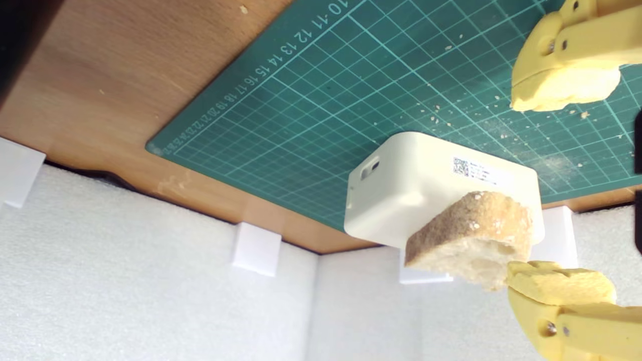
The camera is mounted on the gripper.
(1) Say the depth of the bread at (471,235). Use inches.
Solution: Approx. 9.5 inches
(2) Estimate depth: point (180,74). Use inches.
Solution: Approx. 10.8 inches
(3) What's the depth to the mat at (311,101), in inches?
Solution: Approx. 10.8 inches
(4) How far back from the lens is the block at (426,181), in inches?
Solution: Approx. 10.8 inches
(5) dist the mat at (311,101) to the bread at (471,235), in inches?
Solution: Approx. 5.6 inches
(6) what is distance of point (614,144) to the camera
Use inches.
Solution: Approx. 10.6 inches
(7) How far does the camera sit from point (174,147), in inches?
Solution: Approx. 14.5 inches
